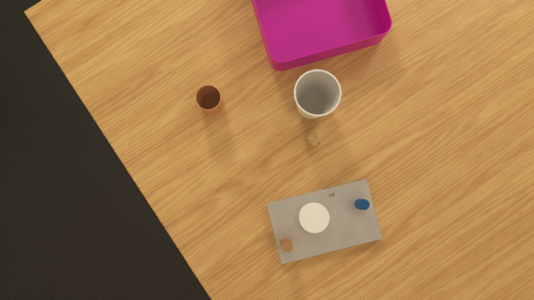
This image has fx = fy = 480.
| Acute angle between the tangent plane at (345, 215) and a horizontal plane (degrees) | 0 degrees |
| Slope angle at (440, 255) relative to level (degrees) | 0 degrees |
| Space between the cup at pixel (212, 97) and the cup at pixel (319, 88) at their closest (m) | 0.130 m |
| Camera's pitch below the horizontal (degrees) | 85 degrees |
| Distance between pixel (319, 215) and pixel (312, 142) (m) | 0.135 m |
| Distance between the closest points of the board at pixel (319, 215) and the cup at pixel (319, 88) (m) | 0.131 m |
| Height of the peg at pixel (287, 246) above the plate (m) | 0.051 m |
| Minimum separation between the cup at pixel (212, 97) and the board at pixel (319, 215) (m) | 0.191 m |
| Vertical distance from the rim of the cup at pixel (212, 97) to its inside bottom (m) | 0.061 m |
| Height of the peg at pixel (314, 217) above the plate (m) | 0.018 m |
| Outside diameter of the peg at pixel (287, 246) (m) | 0.020 m |
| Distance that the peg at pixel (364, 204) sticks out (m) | 0.040 m |
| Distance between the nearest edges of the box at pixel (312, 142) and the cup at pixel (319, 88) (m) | 0.023 m |
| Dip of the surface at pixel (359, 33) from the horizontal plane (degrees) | 0 degrees |
